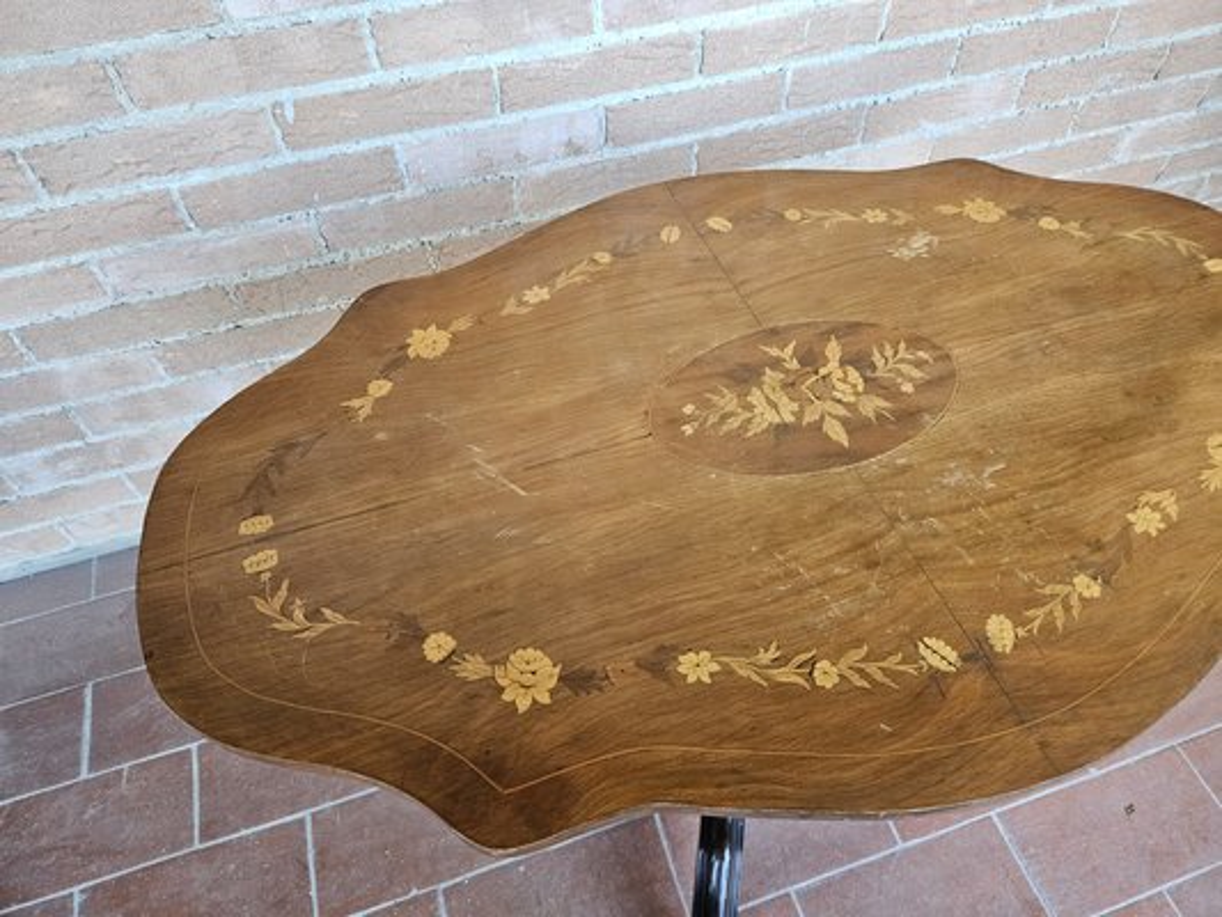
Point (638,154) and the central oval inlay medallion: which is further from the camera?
Point (638,154)
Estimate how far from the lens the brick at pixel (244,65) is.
4.3 feet
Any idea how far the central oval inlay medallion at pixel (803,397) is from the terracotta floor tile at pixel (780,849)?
1.9 feet
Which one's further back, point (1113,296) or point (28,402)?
Point (28,402)
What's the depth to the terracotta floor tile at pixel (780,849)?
4.7 feet
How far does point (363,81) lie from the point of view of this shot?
4.5 feet
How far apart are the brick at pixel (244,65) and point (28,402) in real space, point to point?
1.7 feet
